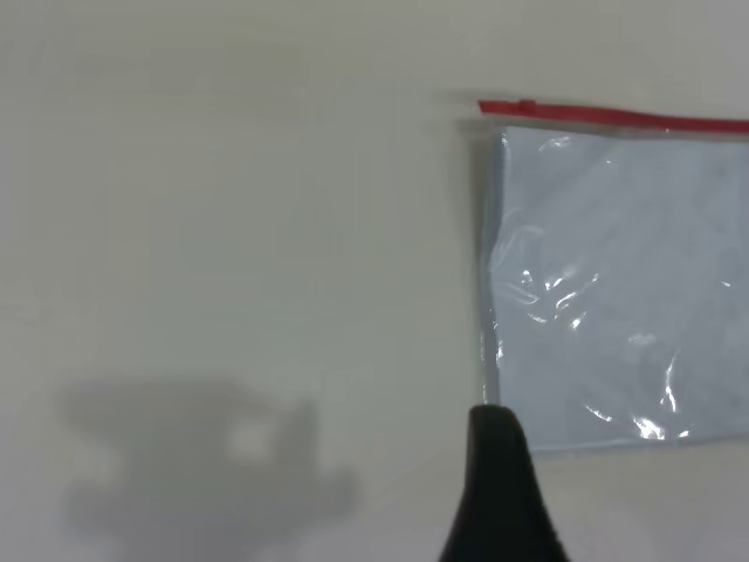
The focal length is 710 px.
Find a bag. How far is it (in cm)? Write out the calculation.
Pixel: (614, 262)
Edges: (614, 110), (614, 444)
Size in the image = 444 - 110 = 334 px
Actual size ~ 23.0 cm
Depth = focal length * actual size / size in the image = 710 * 23.0 / 334 = 48.9 cm
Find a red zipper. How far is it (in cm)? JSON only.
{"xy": [527, 108], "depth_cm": 47.6}
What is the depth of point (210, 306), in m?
0.43
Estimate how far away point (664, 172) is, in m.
0.52
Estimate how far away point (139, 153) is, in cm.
43.6
